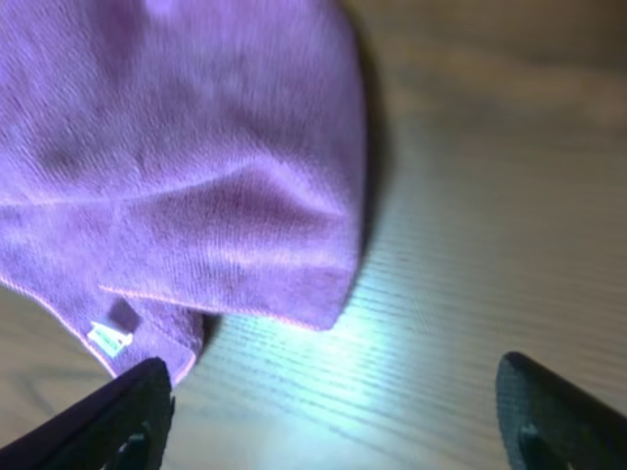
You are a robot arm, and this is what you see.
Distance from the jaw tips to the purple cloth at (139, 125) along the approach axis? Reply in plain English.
Along the tool axis, the purple cloth at (139, 125) sits beyond the tool tip by 4.1 inches.
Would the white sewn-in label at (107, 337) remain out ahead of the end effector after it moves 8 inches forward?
No.
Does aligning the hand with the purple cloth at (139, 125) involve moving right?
No.
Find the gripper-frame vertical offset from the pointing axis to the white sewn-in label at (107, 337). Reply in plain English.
The TCP, moving up or down in the tool frame to center on the white sewn-in label at (107, 337), needs to go 3.2 inches down.
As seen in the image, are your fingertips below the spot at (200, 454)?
No.
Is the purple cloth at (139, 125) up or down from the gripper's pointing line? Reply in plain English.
To aim directly at the purple cloth at (139, 125), the end effector must shift, in its own frame, up.
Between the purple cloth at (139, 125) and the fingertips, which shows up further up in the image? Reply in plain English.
In the image, the purple cloth at (139, 125) appears further up.
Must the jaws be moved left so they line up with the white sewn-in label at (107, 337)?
Yes.
